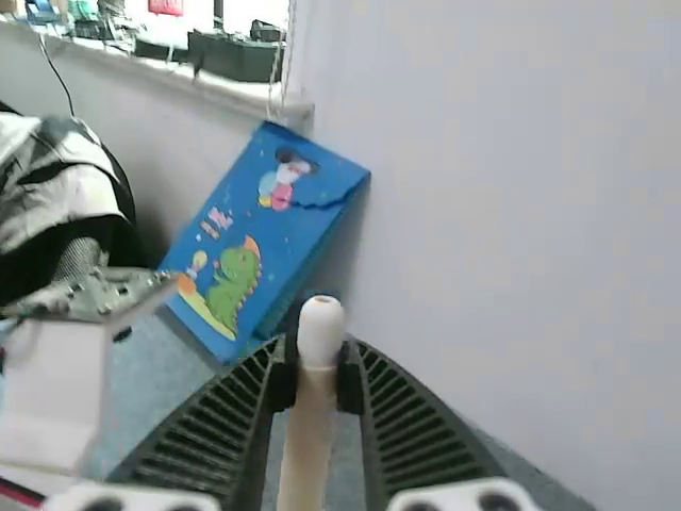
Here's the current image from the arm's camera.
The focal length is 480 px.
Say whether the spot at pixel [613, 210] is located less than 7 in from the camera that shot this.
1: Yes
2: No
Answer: 2
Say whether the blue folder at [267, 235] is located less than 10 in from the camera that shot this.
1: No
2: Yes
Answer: 1
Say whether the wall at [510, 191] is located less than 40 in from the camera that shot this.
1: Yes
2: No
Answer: 1
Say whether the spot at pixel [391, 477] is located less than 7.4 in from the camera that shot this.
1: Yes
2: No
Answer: 1
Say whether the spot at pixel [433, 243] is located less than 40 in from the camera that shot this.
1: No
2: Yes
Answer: 2
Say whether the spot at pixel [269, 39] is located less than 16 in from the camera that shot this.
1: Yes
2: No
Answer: 2
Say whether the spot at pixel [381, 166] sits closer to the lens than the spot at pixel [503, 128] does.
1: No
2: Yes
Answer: 1
